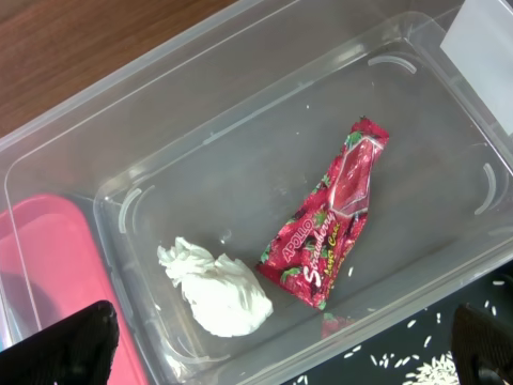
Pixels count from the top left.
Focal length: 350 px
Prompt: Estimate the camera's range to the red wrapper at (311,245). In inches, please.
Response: Looks like 9.6 inches.

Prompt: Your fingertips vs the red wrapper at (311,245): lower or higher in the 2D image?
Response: The fingertips are lower in the 2D image.

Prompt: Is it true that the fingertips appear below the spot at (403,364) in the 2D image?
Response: No.

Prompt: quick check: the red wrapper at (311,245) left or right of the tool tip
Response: Going by the photo, right.

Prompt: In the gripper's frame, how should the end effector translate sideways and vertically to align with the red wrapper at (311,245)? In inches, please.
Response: Move the gripper 0.7 inches right and 2.5 inches down.

